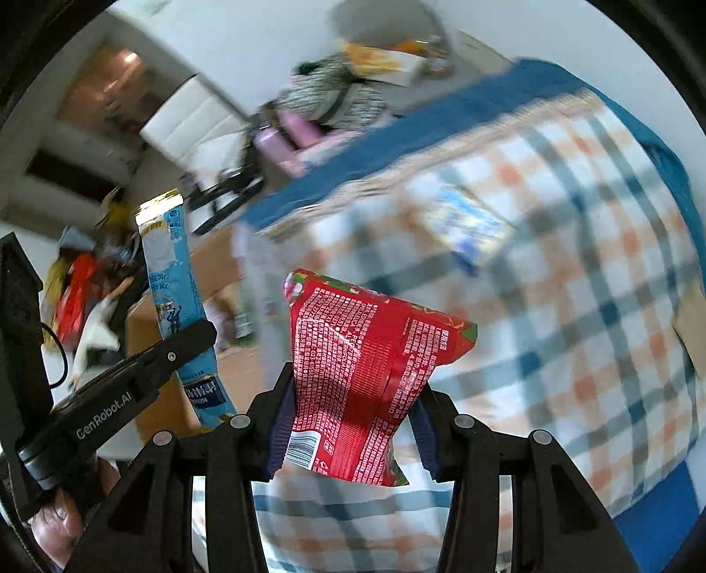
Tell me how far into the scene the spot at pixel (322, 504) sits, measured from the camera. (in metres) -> The spot at pixel (322, 504) has a depth from the camera of 0.30m.
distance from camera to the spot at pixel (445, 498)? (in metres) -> In camera coordinates, the spot at pixel (445, 498) has a depth of 0.25m.
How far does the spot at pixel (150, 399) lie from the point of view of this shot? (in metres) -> The spot at pixel (150, 399) is at a depth of 0.13m.
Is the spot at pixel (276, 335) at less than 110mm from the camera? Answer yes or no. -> no
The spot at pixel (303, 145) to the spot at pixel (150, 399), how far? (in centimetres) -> distance from the spot at pixel (303, 145) to the spot at pixel (150, 399) is roughly 107cm
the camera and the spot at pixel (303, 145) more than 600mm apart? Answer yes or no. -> yes
